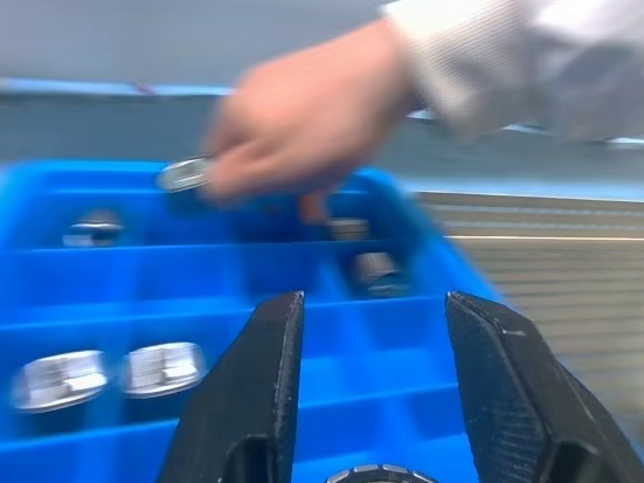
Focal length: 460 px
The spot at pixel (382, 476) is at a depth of 12.9 centimetres.
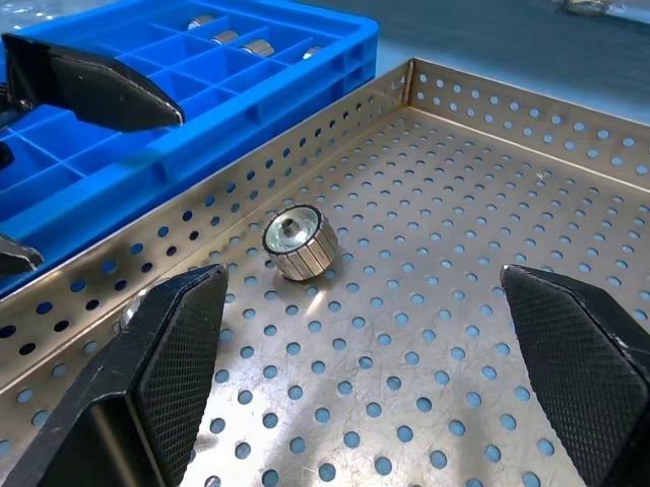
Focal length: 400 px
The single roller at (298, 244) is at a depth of 19.8 centimetres.
